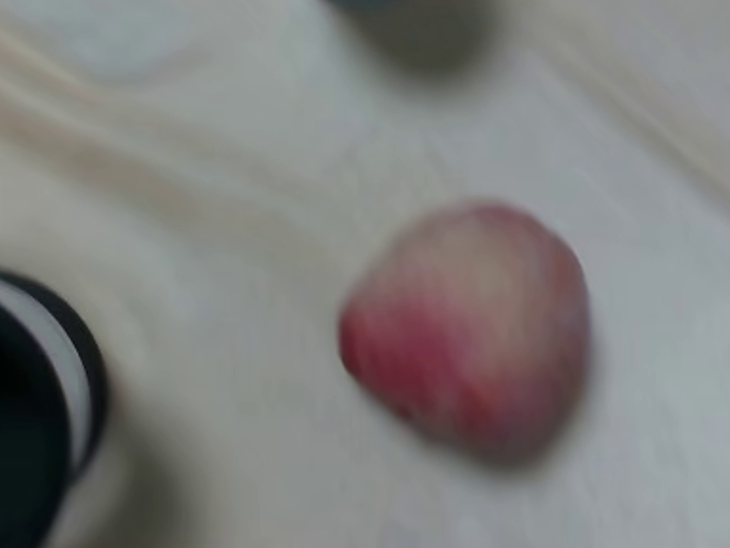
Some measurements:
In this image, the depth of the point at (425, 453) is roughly 14.7 in.
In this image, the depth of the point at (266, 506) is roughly 14.5 in.
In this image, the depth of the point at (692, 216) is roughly 14.9 in.
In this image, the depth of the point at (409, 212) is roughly 14.5 in.
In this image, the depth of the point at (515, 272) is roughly 12.7 in.
